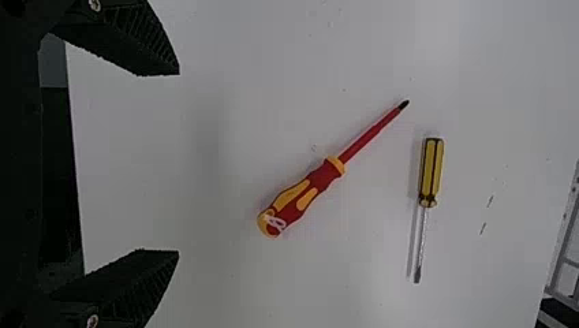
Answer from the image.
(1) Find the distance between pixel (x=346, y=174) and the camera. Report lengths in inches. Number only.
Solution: 12.4
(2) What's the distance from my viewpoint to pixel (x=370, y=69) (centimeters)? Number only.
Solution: 29.7
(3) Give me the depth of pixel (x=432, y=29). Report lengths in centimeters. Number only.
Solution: 30.5
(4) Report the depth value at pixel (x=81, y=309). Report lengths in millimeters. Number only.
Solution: 102
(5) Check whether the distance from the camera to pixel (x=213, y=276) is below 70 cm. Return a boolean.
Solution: true
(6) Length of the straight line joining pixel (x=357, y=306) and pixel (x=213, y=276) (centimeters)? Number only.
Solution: 17.7
